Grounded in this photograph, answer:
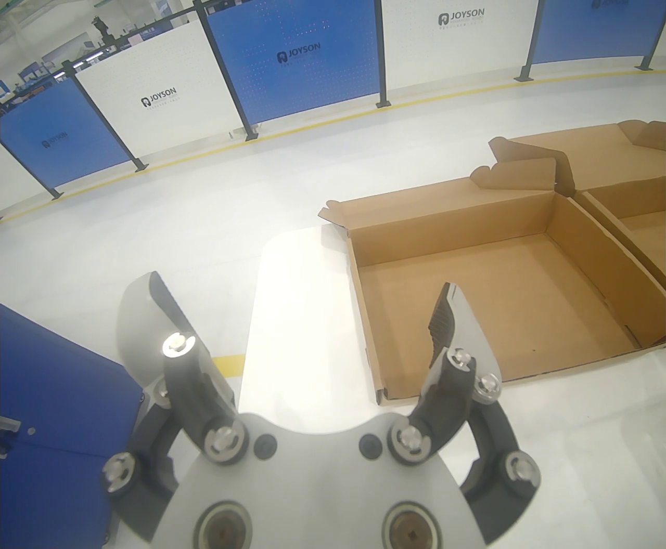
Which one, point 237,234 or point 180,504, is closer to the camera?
point 180,504

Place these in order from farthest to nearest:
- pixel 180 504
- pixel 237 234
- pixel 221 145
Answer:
pixel 221 145 > pixel 237 234 > pixel 180 504

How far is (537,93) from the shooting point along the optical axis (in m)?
2.176

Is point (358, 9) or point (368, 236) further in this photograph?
point (358, 9)

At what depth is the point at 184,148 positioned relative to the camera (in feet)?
9.833

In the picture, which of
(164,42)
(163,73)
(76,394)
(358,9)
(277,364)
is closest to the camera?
(277,364)

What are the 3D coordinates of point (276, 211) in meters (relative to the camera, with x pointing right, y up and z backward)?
(-0.335, 0.461, -1.834)

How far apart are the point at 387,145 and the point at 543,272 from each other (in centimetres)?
206.9

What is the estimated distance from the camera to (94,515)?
0.774 m

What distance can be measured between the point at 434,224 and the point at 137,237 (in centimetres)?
239.3

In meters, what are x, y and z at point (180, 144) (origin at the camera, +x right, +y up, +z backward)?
(-1.712, 1.571, -2.921)

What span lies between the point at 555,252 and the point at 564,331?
13.6 cm

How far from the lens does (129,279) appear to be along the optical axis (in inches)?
66.66

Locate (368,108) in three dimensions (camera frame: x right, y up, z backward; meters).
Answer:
(0.510, 1.809, -2.665)

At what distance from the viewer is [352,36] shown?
211.5 cm

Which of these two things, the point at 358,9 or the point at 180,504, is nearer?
the point at 180,504

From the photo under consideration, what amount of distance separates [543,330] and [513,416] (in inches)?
4.47

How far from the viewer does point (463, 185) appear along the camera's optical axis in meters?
0.485

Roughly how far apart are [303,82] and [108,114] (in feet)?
7.257

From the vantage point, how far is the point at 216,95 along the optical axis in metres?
2.530

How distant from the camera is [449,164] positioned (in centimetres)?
174.7

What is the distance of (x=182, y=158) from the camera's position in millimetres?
2952

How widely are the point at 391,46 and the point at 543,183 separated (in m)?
2.710
